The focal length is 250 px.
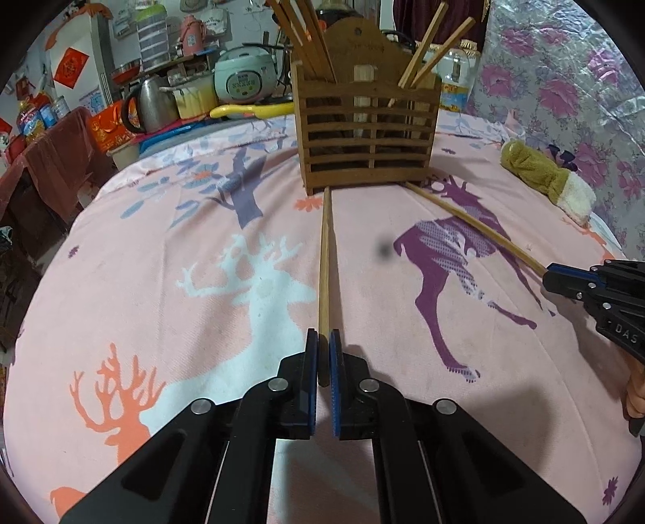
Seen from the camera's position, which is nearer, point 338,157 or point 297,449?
point 297,449

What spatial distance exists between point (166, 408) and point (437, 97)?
1.119 ft

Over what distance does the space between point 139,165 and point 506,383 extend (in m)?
0.614

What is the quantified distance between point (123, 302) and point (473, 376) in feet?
0.858

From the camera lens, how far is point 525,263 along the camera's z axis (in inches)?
7.00

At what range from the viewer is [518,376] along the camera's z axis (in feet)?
0.376

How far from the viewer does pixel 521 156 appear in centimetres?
26.9

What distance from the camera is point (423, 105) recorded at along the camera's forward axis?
194mm

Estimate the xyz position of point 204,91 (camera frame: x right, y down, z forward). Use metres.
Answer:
(-0.406, -0.623, 0.599)

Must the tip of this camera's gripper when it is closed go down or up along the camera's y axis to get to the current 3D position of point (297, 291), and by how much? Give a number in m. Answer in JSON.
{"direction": "up", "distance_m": 0.024}

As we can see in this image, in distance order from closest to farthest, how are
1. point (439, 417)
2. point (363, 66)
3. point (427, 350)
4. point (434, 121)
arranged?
1. point (439, 417)
2. point (427, 350)
3. point (363, 66)
4. point (434, 121)

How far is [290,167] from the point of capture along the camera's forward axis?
0.287m

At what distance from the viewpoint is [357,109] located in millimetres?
191

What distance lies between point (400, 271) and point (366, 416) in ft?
0.403

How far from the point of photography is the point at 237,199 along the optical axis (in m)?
0.242

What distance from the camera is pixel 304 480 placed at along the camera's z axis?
0.290 ft

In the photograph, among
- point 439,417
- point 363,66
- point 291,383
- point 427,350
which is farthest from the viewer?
point 363,66

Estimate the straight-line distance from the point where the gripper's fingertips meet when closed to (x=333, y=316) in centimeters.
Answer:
2.3

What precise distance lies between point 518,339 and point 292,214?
21.5 centimetres

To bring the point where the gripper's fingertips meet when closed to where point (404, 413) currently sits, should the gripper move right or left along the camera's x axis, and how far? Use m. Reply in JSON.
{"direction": "right", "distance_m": 0.025}

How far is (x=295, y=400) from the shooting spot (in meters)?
0.076

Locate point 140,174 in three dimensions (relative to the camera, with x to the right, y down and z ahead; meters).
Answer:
(-0.342, -0.186, 0.340)

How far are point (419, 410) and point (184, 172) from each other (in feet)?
1.312

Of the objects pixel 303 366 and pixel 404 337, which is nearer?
pixel 303 366

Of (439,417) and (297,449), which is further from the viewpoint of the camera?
(297,449)

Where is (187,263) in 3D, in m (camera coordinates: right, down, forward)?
(-0.112, -0.009, 0.182)

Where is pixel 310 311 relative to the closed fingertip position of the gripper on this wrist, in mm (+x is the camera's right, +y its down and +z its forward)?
(-8, -12, 23)
